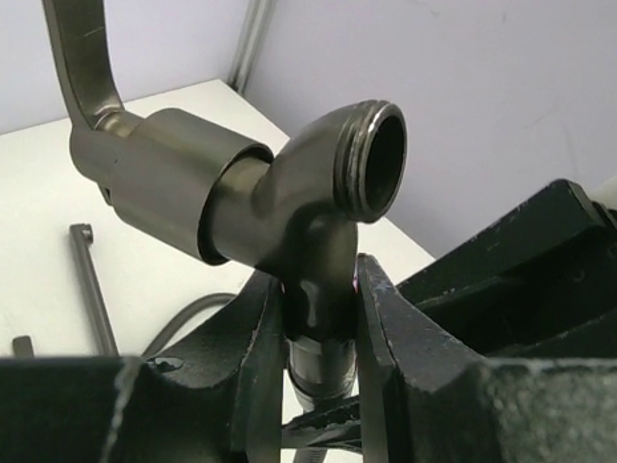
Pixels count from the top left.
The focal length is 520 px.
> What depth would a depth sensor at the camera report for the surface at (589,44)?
Looks like 59.8 cm.
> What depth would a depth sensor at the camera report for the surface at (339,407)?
Looks like 16.0 cm.
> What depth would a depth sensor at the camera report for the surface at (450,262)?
Looks like 18.2 cm.
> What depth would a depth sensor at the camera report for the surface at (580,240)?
Looks like 16.6 cm.
